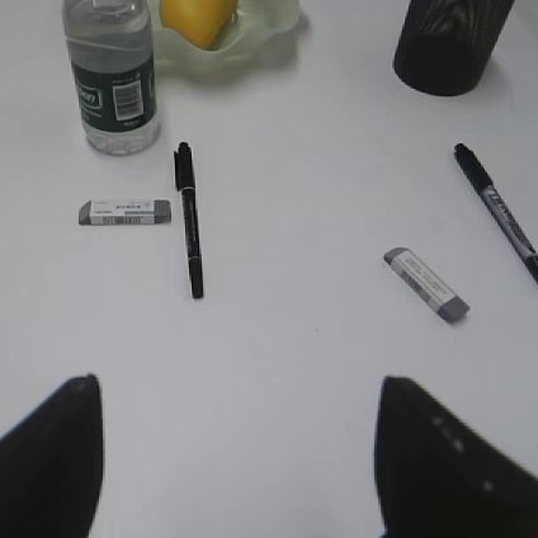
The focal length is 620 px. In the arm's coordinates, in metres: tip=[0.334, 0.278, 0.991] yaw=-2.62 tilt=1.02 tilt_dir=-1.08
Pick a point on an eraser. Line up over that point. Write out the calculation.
Eraser: pixel (122, 212)
Going straight down, the gripper lands: below the picture
Error right in the picture ≈ -0.065 m
Error up in the picture ≈ 0.246 m
Picture right, in the arm's axes = (cos(yaw), sin(yaw)) = (cos(-2.62), sin(-2.62)) = (-0.867, -0.498)
Picture up, in the arm's axes = (-sin(yaw), cos(yaw)) = (0.498, -0.867)
Move = error right × picture right + error up × picture up = -0.065 × (-0.867, -0.498) + 0.246 × (0.498, -0.867) = (0.179, -0.181) m
New position = tip + move = (0.334, 0.278) + (0.179, -0.181) = (0.513, 0.097) m
Length of the move = √(0.179² + (-0.181)²) = 0.255 m
Already lined up (within 0.02 m)? 0.255 ≥ 0.02, so no
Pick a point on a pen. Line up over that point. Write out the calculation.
Pen: pixel (190, 217)
Going straight down, the gripper lands: below the picture
Error right in the picture ≈ -0.016 m
Error up in the picture ≈ 0.242 m
Picture right, in the arm's axes = (cos(yaw), sin(yaw)) = (cos(-2.62), sin(-2.62)) = (-0.867, -0.498)
Picture up, in the arm's axes = (-sin(yaw), cos(yaw)) = (0.498, -0.867)
Move = error right × picture right + error up × picture up = -0.016 × (-0.867, -0.498) + 0.242 × (0.498, -0.867) = (0.134, -0.202) m
New position = tip + move = (0.334, 0.278) + (0.134, -0.202) = (0.468, 0.076) m
Length of the move = √(0.134² + (-0.202)²) = 0.242 m
Already lined up (within 0.02 m)? 0.242 ≥ 0.02, so no
